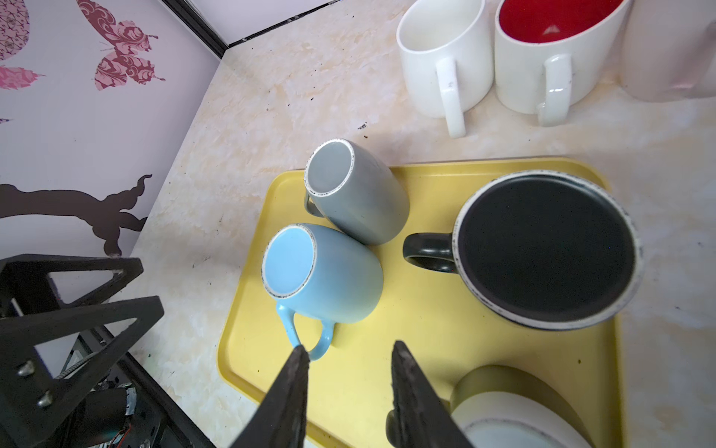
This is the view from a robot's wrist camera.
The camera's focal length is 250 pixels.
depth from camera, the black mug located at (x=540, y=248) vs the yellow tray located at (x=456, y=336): closer
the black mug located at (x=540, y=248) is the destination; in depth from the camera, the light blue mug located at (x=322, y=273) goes closer
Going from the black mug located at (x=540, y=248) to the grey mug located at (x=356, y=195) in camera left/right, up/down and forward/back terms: 9.4 cm to the left, 3.2 cm up and 7.8 cm forward.
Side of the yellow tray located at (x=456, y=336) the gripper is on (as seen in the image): left
